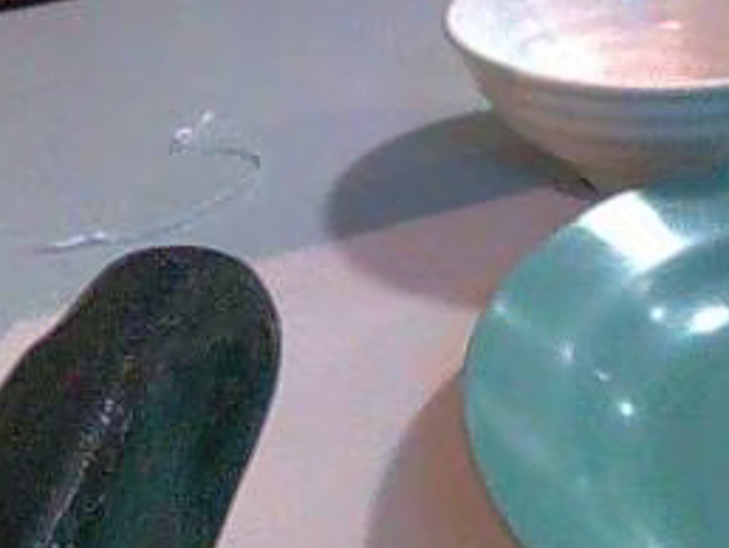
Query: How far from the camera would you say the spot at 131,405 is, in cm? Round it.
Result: Looks like 7 cm.
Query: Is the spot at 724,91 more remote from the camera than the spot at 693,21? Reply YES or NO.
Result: NO
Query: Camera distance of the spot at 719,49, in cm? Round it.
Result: I'd estimate 44 cm.
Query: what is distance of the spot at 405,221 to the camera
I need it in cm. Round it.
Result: 41 cm or so.
